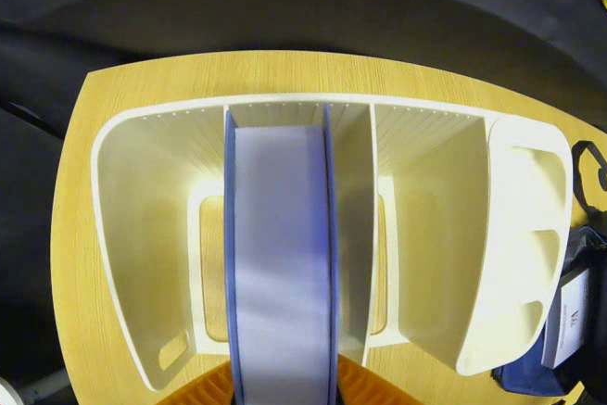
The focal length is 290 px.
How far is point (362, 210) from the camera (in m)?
0.17
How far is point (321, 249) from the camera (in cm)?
10.8
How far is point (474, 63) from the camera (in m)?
0.29
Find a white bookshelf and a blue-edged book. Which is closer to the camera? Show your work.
White bookshelf: pixel (142, 205), depth ≈ 19.8 cm
Blue-edged book: pixel (283, 297), depth ≈ 10.6 cm
Depths: 10.6 < 19.8
Closer to the camera: blue-edged book
